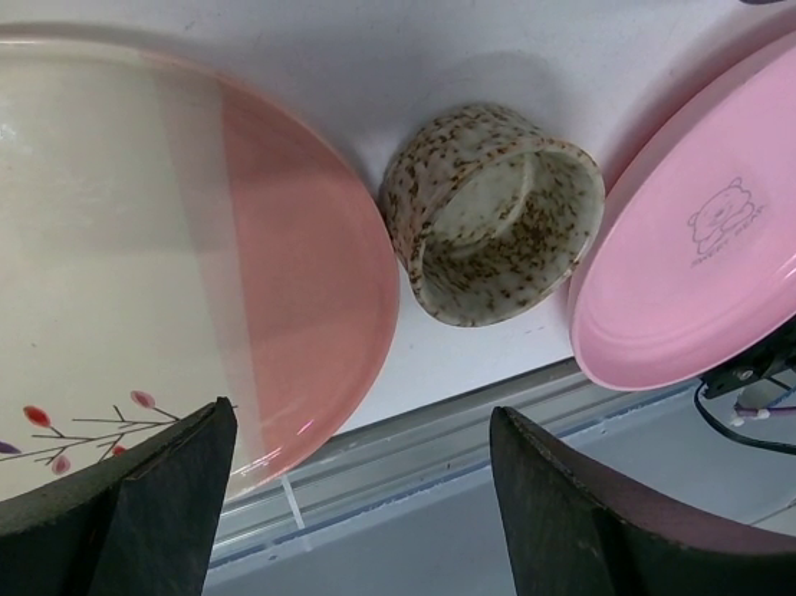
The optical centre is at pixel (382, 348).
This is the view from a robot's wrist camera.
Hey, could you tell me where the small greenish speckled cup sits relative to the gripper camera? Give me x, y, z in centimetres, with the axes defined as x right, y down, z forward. (4.2, -5.6, 21.5)
